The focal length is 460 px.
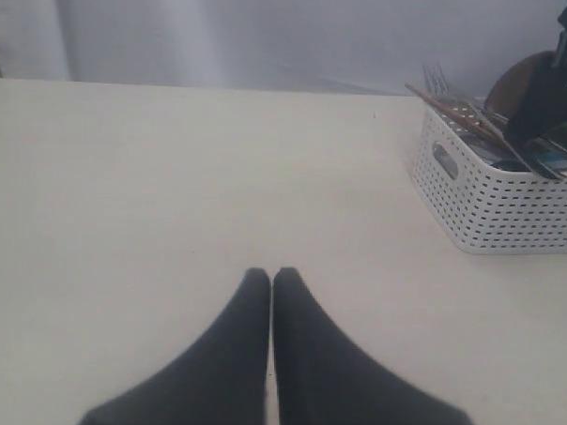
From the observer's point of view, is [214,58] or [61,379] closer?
[61,379]

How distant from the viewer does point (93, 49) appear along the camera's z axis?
694mm

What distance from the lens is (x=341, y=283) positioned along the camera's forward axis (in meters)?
0.374

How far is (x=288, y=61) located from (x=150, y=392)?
0.696 metres

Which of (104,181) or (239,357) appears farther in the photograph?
(104,181)

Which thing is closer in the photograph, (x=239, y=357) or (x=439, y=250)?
(x=239, y=357)

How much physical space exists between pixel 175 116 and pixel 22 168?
187 millimetres

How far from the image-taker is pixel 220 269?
37.5 cm

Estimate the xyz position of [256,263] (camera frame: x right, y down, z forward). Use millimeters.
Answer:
(-22, 41, 379)

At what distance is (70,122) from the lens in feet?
1.791

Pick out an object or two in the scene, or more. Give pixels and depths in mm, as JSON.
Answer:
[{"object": "basket", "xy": [502, 209], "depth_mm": 379}]

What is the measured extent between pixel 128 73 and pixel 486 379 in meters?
0.641

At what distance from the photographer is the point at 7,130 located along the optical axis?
0.518 metres

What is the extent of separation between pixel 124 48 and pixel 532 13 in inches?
23.80

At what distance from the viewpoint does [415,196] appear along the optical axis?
19.08 inches

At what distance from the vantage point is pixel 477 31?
680 mm

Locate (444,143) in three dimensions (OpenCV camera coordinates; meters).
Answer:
(0.149, -0.064, 0.429)

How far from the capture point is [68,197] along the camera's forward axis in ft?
1.422
